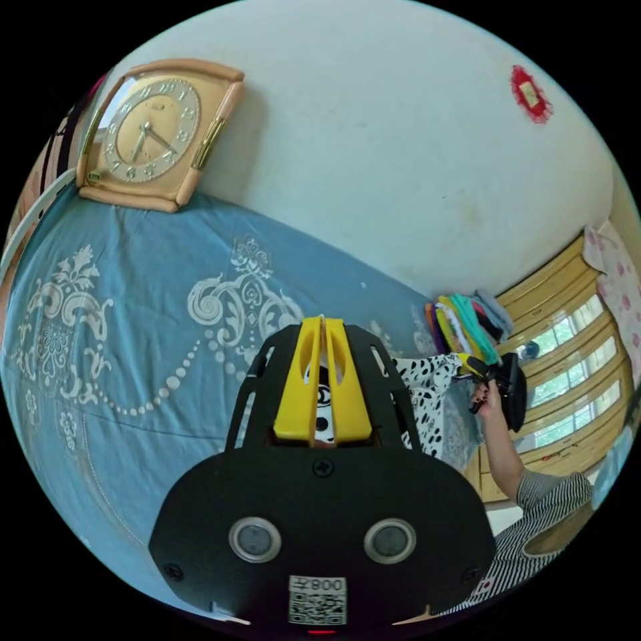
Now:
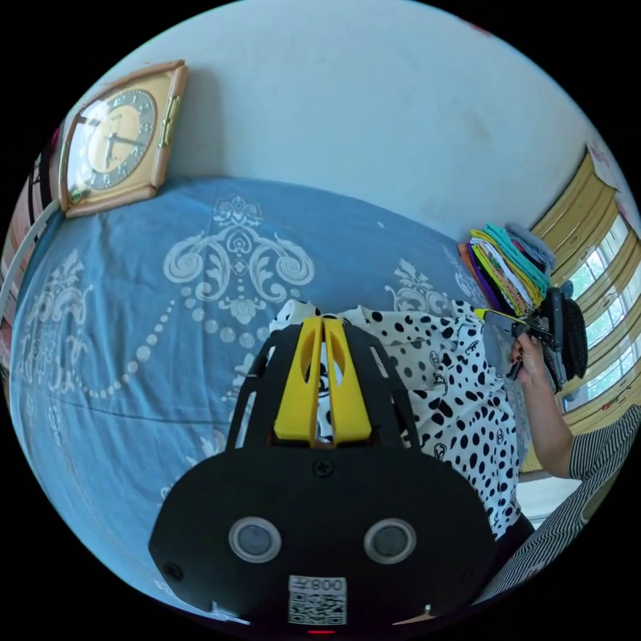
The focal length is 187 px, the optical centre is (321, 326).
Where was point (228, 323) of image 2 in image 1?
[242, 367]
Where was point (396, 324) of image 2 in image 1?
hidden
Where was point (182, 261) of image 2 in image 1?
[204, 302]
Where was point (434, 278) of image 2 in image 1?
[395, 336]
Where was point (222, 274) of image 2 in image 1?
[238, 324]
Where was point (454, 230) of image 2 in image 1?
[426, 290]
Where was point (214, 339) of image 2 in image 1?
[232, 378]
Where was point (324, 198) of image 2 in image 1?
[322, 253]
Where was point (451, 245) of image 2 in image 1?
[419, 304]
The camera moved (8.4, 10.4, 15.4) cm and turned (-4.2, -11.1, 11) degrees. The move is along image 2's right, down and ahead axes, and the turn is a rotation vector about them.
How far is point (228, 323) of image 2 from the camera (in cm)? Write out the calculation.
In image 1: (242, 367)
Lens distortion: too large to triangulate
Depth by eye ≈ 32.6 cm
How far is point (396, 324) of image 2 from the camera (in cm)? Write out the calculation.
In image 1: hidden, so can't triangulate
Depth by eye ≈ 46.0 cm
